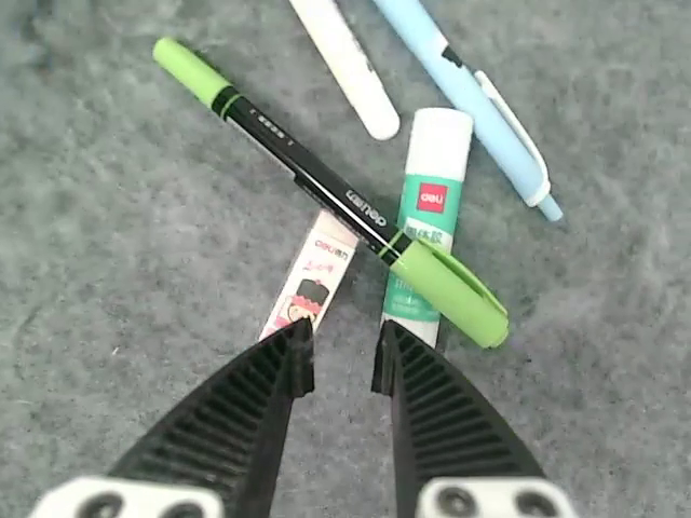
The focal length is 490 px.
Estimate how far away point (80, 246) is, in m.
0.159
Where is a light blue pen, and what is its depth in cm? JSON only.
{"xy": [465, 98], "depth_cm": 16.5}
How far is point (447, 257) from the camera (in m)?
0.154
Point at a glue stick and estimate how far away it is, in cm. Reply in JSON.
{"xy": [427, 204], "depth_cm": 15.8}
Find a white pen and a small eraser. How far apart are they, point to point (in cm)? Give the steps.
White pen: at (346, 64), depth ≈ 15.8 cm
Small eraser: at (313, 284), depth ≈ 15.6 cm
Offset across the image ≈ 7.2 cm
Depth offset = 15.8 − 15.6 = 0.2 cm
Total distance = √(offset across the image² + depth offset²) = √(7.2² + 0.2²) = 7.2 cm
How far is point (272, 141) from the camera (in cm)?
14.9
